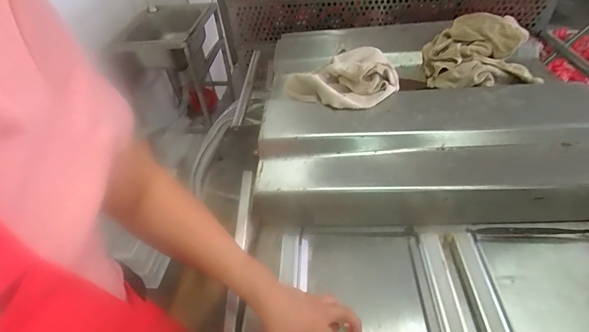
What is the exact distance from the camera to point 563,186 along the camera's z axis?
51.3cm

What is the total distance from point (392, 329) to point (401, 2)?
3.301ft

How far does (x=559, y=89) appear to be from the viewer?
2.020 ft

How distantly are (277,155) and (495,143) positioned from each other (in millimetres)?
393

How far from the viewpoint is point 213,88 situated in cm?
239.9

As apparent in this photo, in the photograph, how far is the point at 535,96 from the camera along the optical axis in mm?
602

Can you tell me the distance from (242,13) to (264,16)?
86 millimetres

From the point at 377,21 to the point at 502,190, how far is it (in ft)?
2.94

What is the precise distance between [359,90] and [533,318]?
19.58 inches

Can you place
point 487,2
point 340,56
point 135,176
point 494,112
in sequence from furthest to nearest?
point 487,2
point 340,56
point 494,112
point 135,176

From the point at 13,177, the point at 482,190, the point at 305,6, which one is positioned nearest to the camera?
the point at 13,177

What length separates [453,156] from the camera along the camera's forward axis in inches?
22.92

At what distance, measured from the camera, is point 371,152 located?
60.6 cm

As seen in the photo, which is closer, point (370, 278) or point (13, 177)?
point (13, 177)

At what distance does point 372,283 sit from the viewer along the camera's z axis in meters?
0.59

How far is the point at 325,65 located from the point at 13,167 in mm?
687

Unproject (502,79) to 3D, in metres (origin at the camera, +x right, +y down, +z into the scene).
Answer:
(0.435, -0.181, 0.679)

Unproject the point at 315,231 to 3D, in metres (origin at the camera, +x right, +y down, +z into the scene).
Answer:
(0.040, 0.124, 0.619)

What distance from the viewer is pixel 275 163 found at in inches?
24.26

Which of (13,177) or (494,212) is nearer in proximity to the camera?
(13,177)

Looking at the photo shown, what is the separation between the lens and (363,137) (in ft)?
2.02

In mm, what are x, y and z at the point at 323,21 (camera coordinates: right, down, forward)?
(109, -554, 1242)

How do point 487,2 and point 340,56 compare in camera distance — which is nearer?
point 340,56
